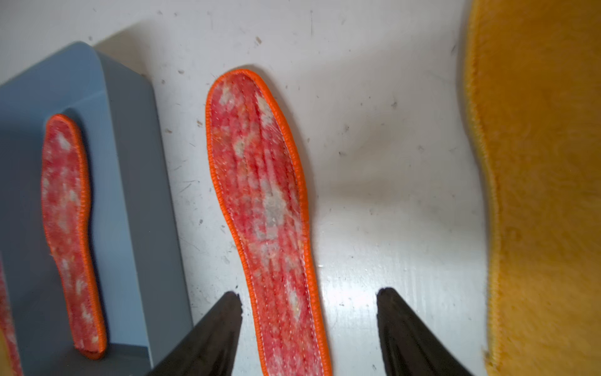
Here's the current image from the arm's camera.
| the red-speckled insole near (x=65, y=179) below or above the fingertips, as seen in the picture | above |
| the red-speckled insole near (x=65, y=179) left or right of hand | left |
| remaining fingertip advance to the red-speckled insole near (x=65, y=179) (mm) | 124 |
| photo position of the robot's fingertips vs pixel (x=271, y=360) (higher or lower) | higher |
